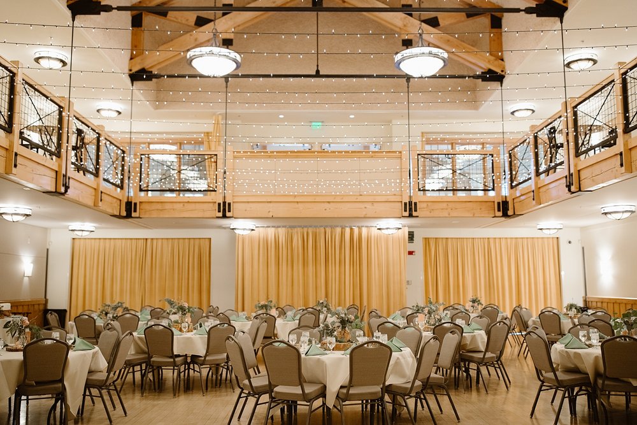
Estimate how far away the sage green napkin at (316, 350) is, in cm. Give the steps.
Opposite edges: (305, 353), (327, 353)
Physical span: about 22.5 cm
Apparent span = 327 - 305 = 22 px
Focal length: about 560 px
Distance from the camera = focal length * physical span / apparent span = 560 * 22.5 / 22 = 572.7 cm
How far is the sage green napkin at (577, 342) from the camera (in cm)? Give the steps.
Opposite edges: (564, 346), (587, 346)
Physical span: about 25.3 cm
Apparent span = 587 - 564 = 23 px
Distance from the camera = focal length * physical span / apparent span = 560 * 25.3 / 23 = 616.0 cm
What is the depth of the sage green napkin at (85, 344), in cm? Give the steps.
Opposite edges: (72, 346), (95, 346)
Physical span: about 24.8 cm
Apparent span = 95 - 72 = 23 px
Distance from the camera = focal length * physical span / apparent span = 560 * 24.8 / 23 = 603.8 cm
